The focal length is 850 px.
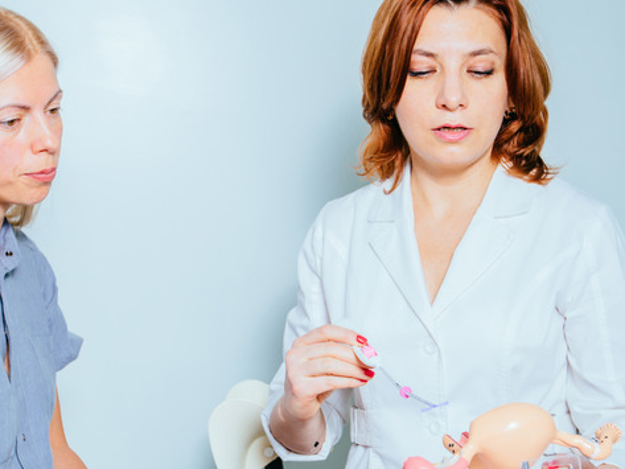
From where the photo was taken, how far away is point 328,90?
1.91 m

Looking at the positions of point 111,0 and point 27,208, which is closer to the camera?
point 27,208

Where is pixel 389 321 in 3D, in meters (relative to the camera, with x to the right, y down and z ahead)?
(0.12, 0.14, 1.32)

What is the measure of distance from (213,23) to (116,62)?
0.75 ft

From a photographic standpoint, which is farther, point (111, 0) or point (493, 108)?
point (111, 0)

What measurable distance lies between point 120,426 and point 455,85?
1069 millimetres

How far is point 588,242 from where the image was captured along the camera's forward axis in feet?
4.22

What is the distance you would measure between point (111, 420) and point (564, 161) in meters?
1.25

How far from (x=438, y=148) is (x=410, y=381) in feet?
1.17

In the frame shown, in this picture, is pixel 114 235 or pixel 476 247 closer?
pixel 476 247

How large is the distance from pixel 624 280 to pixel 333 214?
48 cm

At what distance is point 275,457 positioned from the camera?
59.1 inches

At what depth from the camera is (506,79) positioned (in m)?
1.34

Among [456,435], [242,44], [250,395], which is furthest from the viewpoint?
[242,44]

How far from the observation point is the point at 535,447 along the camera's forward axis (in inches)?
40.1

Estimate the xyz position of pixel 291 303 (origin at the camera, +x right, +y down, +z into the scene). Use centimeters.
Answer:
(-5, 16, 194)

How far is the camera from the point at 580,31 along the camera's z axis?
2.13 meters

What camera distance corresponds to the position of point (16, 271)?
138cm

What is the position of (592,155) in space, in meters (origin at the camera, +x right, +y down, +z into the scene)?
(0.70, -0.20, 2.16)

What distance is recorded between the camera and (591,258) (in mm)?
1281

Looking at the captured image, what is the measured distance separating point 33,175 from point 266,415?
0.53 m

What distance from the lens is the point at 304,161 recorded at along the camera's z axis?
1.91m

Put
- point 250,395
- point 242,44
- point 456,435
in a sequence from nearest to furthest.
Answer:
point 456,435, point 250,395, point 242,44
